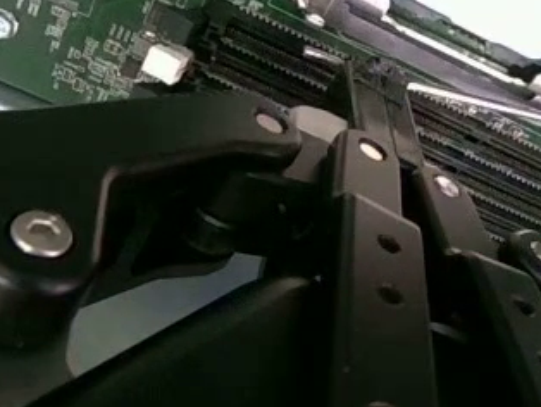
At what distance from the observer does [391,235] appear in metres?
0.095

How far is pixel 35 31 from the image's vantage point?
168 mm

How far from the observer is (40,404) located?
6.5cm

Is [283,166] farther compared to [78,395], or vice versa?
[283,166]

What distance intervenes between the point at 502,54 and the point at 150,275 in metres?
0.100

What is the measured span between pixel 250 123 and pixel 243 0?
0.060 metres

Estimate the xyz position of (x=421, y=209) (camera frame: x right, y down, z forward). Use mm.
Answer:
(26, 1, 116)

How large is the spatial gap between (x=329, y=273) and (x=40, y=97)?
0.392 feet

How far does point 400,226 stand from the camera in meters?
0.098

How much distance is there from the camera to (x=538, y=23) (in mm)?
148

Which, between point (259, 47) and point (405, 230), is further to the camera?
point (259, 47)

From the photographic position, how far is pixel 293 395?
74 millimetres

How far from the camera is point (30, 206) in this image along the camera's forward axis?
76 mm

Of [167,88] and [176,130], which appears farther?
[167,88]

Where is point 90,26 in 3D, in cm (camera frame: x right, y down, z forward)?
(-4.4, -4.3, 16.6)

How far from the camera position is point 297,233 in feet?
0.370
